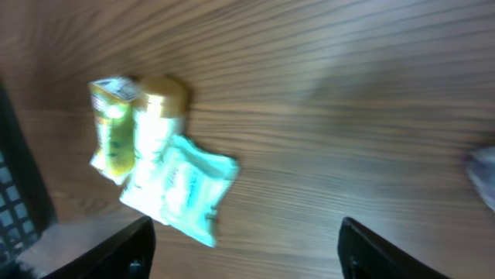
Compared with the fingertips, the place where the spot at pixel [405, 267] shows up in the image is lower.
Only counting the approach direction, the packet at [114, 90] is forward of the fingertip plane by 19.6 cm.
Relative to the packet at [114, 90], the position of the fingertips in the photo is lower.
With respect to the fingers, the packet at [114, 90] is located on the left.
